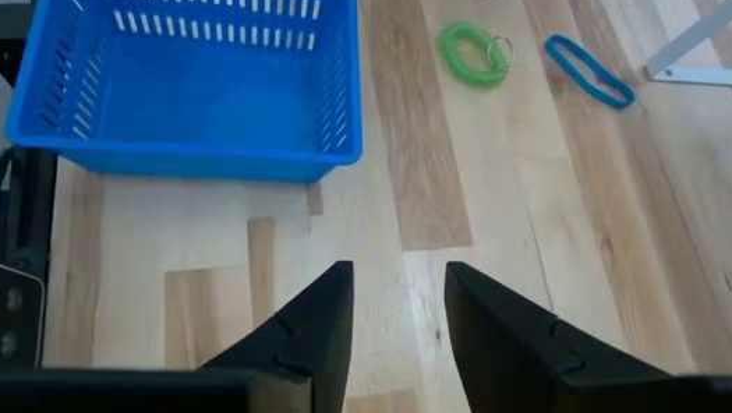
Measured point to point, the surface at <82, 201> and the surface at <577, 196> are 0.30 metres apart.
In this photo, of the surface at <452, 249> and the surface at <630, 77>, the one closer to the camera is the surface at <452, 249>.
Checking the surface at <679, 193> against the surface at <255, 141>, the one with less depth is the surface at <255, 141>.
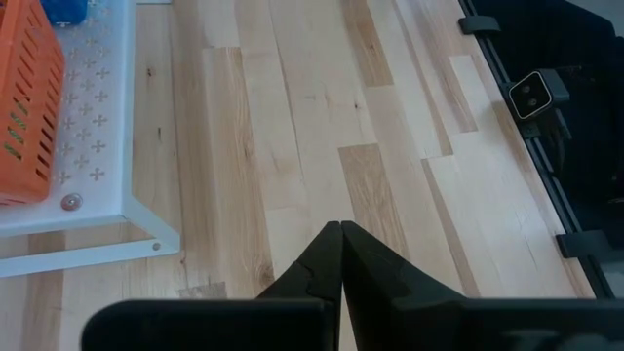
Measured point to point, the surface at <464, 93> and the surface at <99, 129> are 0.39 metres apart.
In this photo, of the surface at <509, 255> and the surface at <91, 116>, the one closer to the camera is the surface at <91, 116>.
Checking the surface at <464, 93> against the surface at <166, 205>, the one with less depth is the surface at <166, 205>.
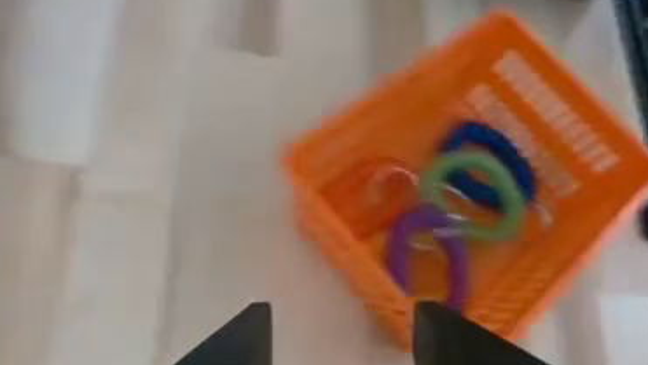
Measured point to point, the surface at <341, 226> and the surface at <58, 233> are 0.13 metres apart.
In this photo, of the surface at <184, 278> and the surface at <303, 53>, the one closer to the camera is the surface at <184, 278>.
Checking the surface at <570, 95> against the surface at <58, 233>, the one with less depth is the surface at <58, 233>.
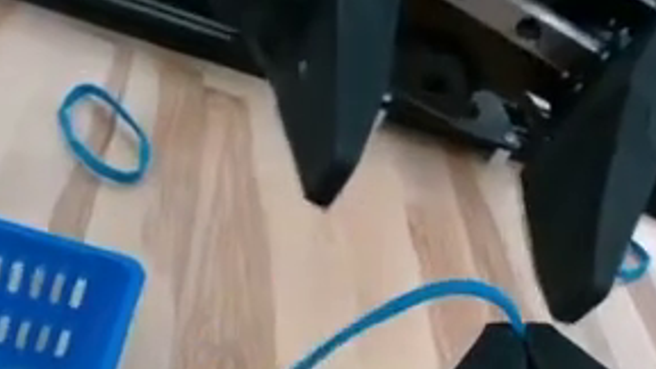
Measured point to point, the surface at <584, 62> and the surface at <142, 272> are 0.18 metres apart.
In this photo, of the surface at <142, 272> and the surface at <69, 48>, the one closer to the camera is the surface at <142, 272>.
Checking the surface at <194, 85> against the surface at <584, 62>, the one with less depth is the surface at <584, 62>.
